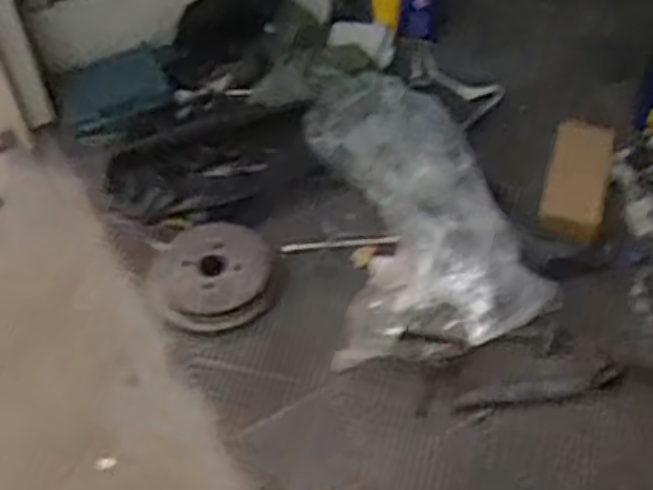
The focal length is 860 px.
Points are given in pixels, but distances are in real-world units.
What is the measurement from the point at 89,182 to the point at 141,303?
39.7cm

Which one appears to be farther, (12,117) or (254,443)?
(12,117)

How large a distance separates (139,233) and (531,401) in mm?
875

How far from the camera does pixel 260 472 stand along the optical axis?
1487 mm

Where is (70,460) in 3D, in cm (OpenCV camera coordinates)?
(-43.6, 37.0, 154.4)

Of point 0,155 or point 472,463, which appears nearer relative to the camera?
point 472,463

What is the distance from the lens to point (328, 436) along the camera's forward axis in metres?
1.528

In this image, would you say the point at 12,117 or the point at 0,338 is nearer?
the point at 0,338

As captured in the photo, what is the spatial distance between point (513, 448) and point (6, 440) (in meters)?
0.888

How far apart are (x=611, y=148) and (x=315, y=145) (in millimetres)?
663

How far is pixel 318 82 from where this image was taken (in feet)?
6.404

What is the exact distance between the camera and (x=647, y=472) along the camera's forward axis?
149.2 centimetres

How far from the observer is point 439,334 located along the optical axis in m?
1.649

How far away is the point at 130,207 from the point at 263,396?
0.586 metres

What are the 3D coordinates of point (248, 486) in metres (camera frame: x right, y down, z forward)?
(-0.128, 0.404, 1.472)

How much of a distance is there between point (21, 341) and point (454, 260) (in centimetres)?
83.5

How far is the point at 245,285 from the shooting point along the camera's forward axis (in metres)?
1.731

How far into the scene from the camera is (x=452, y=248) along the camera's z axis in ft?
5.674

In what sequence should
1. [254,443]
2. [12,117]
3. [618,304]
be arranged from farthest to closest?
[12,117]
[618,304]
[254,443]

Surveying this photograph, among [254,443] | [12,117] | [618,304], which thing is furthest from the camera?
[12,117]

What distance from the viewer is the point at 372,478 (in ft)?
4.938

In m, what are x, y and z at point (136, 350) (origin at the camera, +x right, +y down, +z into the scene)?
(-0.348, 0.195, 1.648)

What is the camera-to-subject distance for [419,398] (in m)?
1.563
